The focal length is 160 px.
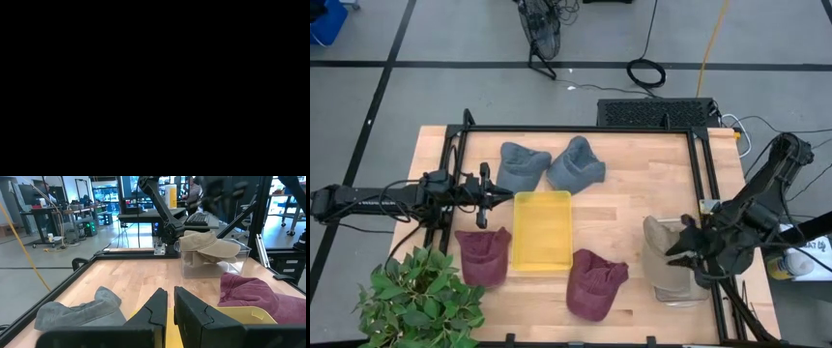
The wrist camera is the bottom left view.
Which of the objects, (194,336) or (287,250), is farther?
(287,250)

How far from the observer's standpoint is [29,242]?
408.1 centimetres

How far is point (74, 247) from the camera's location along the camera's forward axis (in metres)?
3.729

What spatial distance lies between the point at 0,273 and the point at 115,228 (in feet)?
10.938

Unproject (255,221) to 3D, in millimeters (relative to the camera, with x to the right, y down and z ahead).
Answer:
(441, -176, 670)

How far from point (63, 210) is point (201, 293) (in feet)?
14.089

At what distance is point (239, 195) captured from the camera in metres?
0.488

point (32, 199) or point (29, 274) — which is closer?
point (29, 274)

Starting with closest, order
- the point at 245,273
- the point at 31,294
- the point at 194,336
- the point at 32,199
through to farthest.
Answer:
the point at 194,336, the point at 245,273, the point at 31,294, the point at 32,199

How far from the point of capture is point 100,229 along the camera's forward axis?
5.354 metres

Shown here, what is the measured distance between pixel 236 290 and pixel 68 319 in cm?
39.6

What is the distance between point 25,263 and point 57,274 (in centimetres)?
102.4

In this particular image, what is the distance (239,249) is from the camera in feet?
1.587

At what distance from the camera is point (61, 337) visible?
35 millimetres

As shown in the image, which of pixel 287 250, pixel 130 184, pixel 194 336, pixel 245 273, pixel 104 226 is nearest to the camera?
pixel 194 336

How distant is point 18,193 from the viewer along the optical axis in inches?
139.54

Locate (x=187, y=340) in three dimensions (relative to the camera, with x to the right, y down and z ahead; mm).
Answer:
(17, 38, 76)

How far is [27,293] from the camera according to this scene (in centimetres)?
200.6

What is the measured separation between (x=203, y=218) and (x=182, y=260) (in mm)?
842

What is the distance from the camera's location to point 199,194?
1.685ft

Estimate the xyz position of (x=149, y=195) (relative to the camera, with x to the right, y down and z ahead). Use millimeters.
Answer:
(-17, -302, 708)

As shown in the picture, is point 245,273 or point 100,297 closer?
point 100,297

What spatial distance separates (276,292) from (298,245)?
461 mm
